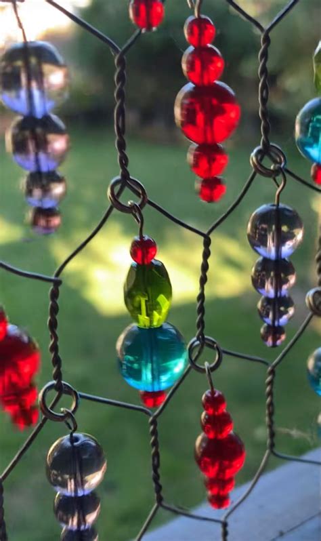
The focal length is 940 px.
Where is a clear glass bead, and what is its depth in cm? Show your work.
Pixel: (76, 464)
Endpoints: (63, 493), (87, 434)
Size in pixels = √((87 − 63)² + (493 − 434)²) = 64 px
True size ≈ 1.1 cm
Distance = focal length × true size ÷ size in pixels = 940 × 1.1 ÷ 64 = 16.2 cm
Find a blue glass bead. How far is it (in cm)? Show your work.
Pixel: (152, 356)
Endpoints: (117, 354), (187, 359)
Size in pixels = √((187 − 117)² + (359 − 354)²) = 70 px
True size ≈ 1.3 cm
Distance = focal length × true size ÷ size in pixels = 940 × 1.3 ÷ 70 = 17.5 cm
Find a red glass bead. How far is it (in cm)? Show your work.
Pixel: (206, 112)
Endpoints: (175, 107), (239, 118)
Size in pixels = √((239 − 175)² + (118 − 107)²) = 65 px
True size ≈ 1.1 cm
Distance = focal length × true size ÷ size in pixels = 940 × 1.1 ÷ 65 = 15.9 cm
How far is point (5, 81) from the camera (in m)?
0.151
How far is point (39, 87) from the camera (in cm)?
15.1
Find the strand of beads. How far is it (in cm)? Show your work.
Pixel: (206, 108)
Endpoints: (200, 15), (211, 201)
Size in pixels = √((211 − 200)² + (201 − 15)²) = 186 px
True size ≈ 3.2 cm
Distance = focal length × true size ÷ size in pixels = 940 × 3.2 ÷ 186 = 16.2 cm
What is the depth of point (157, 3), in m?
0.160
